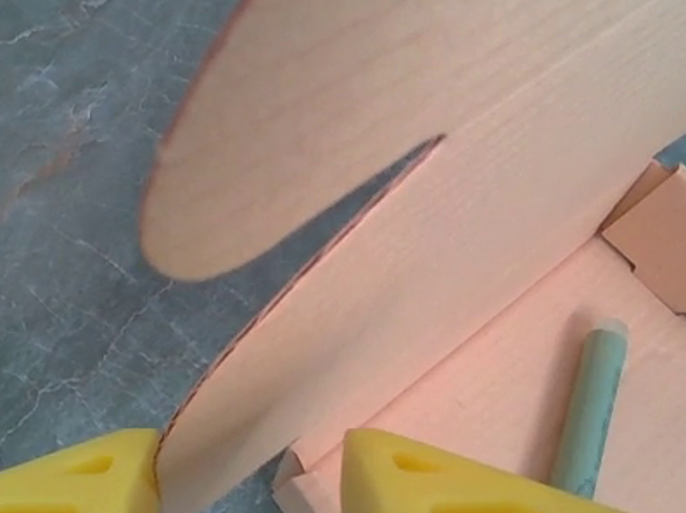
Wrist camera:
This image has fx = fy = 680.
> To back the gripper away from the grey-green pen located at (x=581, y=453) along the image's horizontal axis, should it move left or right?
left
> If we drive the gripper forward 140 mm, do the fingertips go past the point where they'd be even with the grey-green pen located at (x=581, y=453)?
yes
